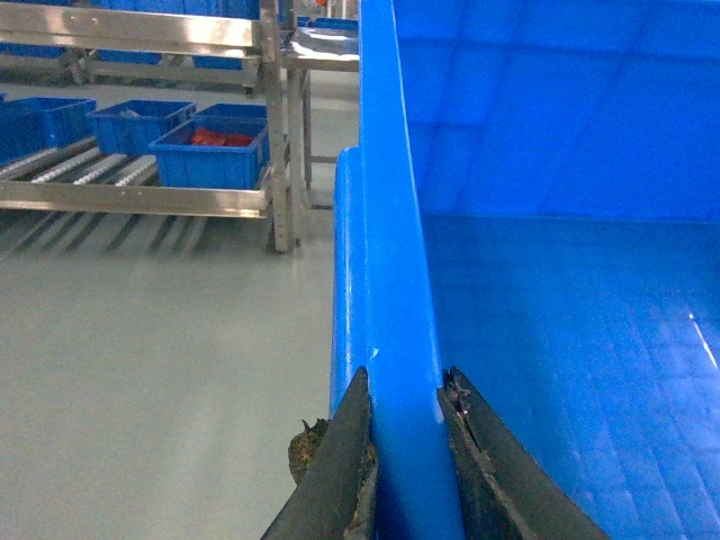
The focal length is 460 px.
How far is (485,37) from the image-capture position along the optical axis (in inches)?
8.60

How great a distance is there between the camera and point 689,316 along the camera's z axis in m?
0.30

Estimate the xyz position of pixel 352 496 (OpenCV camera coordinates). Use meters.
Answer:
(-0.003, 0.032, 0.067)

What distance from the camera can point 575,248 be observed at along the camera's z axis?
0.33 metres

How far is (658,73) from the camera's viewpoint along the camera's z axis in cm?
23.7

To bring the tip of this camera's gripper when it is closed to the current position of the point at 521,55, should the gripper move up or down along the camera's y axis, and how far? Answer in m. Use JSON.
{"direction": "up", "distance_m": 0.136}

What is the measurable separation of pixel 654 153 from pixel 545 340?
0.466ft

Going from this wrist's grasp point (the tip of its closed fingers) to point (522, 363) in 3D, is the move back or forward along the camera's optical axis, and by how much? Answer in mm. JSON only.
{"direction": "forward", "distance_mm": 171}

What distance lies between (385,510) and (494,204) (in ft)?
0.91

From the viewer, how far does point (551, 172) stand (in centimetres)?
30.3

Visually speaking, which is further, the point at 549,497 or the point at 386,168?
the point at 386,168

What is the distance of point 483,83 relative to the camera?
239mm

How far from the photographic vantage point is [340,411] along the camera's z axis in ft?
0.27

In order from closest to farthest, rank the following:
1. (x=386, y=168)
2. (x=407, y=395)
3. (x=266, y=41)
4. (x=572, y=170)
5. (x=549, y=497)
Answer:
(x=549, y=497)
(x=407, y=395)
(x=386, y=168)
(x=572, y=170)
(x=266, y=41)

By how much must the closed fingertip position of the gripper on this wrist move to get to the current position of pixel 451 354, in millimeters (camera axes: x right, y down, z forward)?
(39, 21, 170)

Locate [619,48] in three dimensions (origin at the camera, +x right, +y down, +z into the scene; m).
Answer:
(0.124, -0.116, 0.225)

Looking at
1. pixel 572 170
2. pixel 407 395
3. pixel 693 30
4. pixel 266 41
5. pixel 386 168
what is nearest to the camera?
pixel 407 395

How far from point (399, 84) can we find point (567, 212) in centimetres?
22.9

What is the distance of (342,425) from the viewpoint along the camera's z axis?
78mm

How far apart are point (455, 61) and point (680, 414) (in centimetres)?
23.4

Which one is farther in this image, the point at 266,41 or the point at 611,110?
the point at 266,41

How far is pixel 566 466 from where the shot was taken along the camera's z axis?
0.24 m

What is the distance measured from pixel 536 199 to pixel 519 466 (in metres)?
0.28

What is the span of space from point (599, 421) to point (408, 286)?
0.21m

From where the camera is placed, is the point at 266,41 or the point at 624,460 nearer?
the point at 624,460

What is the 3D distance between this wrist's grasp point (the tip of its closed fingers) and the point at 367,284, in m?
0.03

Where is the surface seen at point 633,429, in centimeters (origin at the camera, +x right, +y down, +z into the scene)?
(14.7, 8.3, 25.2)
